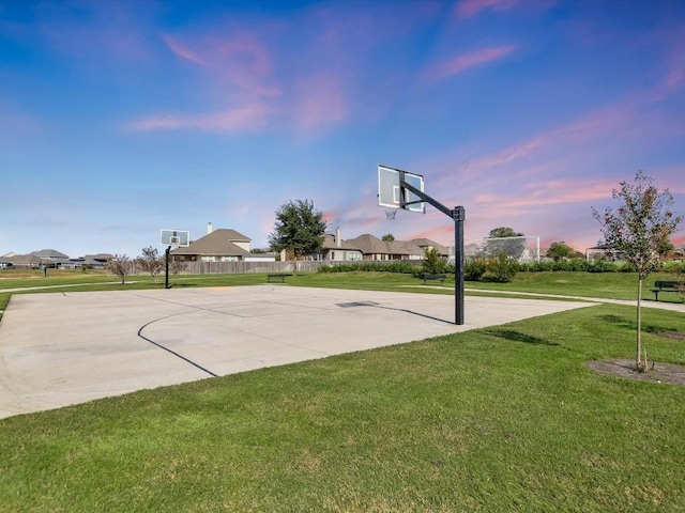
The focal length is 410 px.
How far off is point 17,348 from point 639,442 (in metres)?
9.69

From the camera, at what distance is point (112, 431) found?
12.6 feet

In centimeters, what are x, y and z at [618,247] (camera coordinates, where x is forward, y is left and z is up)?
(595, -404, 13)

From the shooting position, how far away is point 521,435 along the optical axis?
3.70 meters

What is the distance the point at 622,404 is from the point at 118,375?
6411 millimetres

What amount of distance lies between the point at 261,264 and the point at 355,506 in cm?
5678

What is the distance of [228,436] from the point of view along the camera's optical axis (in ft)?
12.2

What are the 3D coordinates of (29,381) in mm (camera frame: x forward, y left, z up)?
(5605, 4320, -1721)

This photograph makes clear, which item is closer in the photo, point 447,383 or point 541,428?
point 541,428

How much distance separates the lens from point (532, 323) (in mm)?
10047

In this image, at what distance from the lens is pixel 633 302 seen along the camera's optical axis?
1534cm

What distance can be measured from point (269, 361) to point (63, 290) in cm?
2329

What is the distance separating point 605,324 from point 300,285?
21197 mm

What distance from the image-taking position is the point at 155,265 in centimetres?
2705

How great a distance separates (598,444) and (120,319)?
1167 centimetres

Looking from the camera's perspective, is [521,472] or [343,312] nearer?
[521,472]

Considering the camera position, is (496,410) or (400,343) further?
(400,343)

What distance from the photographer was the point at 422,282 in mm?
32062

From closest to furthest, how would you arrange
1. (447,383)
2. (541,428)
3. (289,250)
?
1. (541,428)
2. (447,383)
3. (289,250)

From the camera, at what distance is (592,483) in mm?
2938

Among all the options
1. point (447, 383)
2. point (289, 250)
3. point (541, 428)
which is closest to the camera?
point (541, 428)

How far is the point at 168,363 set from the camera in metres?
6.45

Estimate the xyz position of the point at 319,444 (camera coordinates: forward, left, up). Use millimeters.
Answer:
(3578, 203, -1655)
